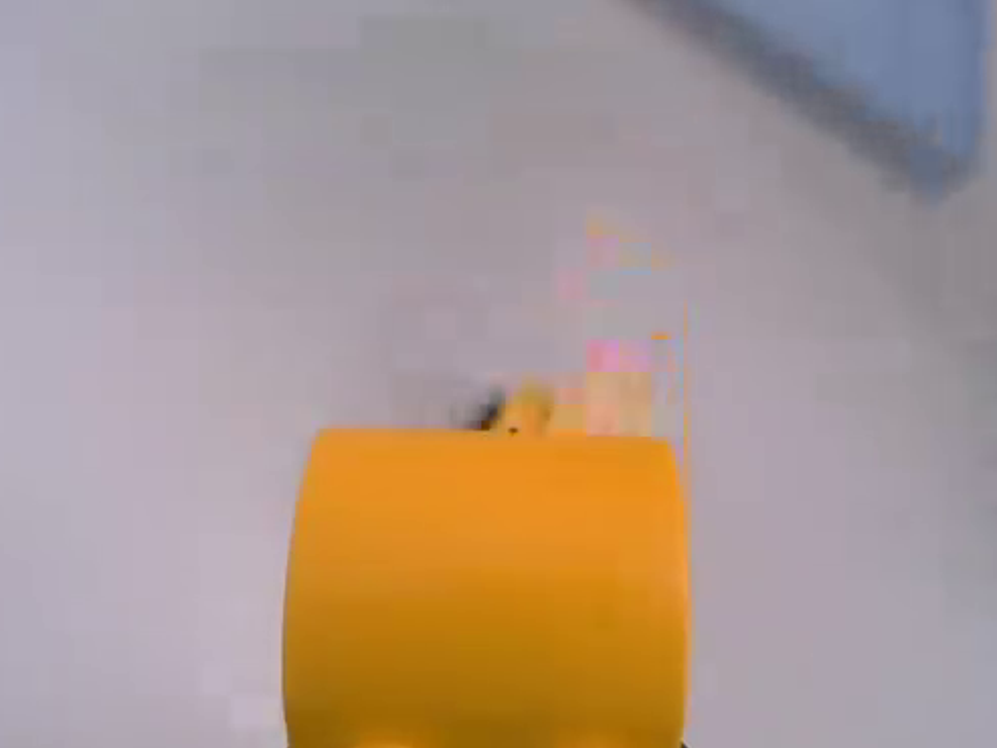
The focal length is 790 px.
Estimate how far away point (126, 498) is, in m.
0.199
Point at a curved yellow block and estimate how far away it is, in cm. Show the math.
Location: (488, 613)
Edges: (284, 662), (688, 662)
Apparent size = 688 - 284 = 404 px
Actual size ≈ 3.4 cm
Depth = focal length · actual size / apparent size = 790 · 3.4 / 404 = 6.6 cm
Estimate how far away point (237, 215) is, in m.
0.248
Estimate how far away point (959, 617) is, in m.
0.292
